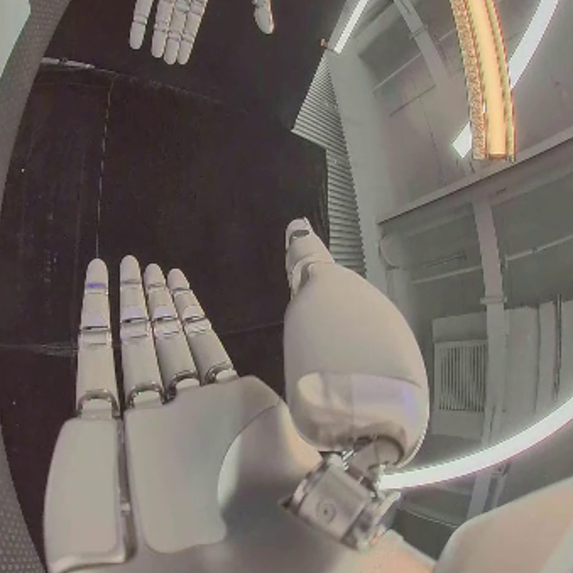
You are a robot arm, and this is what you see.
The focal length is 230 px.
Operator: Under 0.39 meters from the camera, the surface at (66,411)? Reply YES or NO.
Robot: NO
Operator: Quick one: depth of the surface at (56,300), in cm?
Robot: 49.4 centimeters
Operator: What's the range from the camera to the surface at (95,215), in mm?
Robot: 533 millimeters
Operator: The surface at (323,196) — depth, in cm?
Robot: 126.6 centimeters
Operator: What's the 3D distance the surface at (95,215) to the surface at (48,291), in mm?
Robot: 269 millimeters
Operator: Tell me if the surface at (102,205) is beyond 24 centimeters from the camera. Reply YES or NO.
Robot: YES
